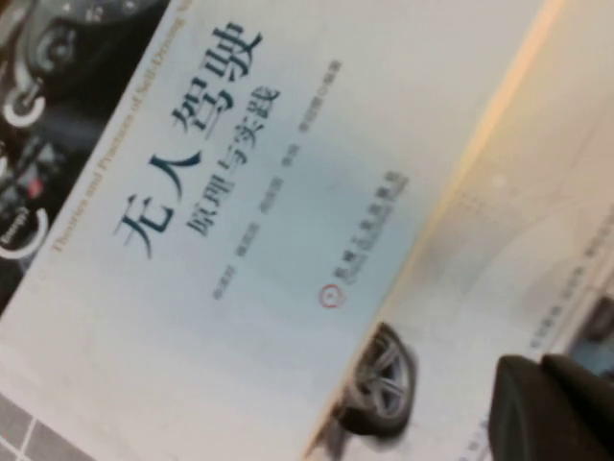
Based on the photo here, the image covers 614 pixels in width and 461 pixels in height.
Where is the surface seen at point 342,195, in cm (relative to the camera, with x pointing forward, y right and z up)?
(15.9, 1.0, 1.3)

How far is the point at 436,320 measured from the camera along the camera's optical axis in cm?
16.3

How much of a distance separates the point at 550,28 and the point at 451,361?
0.095 metres

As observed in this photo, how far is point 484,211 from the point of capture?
0.163 meters

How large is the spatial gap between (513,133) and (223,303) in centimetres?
9.4

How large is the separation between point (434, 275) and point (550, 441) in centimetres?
8.4

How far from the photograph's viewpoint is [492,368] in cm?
15.6

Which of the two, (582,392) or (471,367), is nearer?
(582,392)

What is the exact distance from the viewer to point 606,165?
0.496 feet

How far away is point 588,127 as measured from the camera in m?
0.154

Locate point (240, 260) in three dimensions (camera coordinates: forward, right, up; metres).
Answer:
(0.164, -0.018, -0.005)

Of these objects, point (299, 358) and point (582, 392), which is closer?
point (582, 392)

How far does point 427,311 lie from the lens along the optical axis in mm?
164

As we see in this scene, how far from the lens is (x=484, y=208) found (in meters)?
0.163

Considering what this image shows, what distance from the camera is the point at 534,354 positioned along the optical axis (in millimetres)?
154

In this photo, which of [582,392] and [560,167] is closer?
[582,392]

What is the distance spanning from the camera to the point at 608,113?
0.498 ft

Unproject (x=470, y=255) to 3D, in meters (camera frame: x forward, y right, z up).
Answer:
(0.163, 0.046, -0.004)

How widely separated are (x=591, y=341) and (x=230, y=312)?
3.73 inches

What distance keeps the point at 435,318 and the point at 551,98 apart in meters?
0.067

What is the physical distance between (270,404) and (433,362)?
0.046 m
